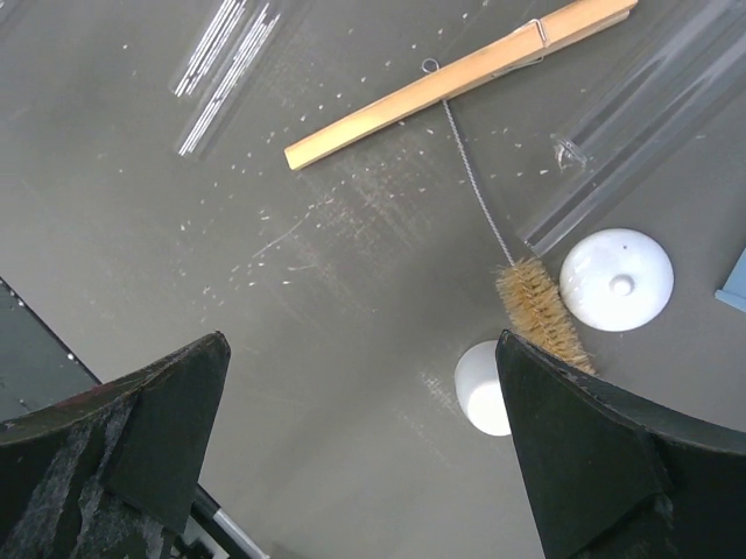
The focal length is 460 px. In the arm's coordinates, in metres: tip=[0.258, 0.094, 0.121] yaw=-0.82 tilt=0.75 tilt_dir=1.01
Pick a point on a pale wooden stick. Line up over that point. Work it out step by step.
Pale wooden stick: pixel (584, 18)
Spot straight below the gripper: (407, 290)
Offset right in the image ≈ 0.077 m
Offset up in the image ≈ 0.128 m
Image right, in the arm's axes = (cos(yaw), sin(yaw)) = (cos(-0.82), sin(-0.82)) = (0.682, -0.731)
Image up, in the arm's axes = (-sin(yaw), cos(yaw)) = (0.731, 0.682)
Move = offset right × image right + offset up × image up = 0.077 × (0.682, -0.731) + 0.128 × (0.731, 0.682) = (0.146, 0.031) m
New position = tip + move = (0.258, 0.094) + (0.146, 0.031) = (0.404, 0.125) m
Distance to move = √(0.146² + 0.031²) = 0.149 m
Already lined up (within 0.02 m)? 0.149 ≥ 0.02, so no
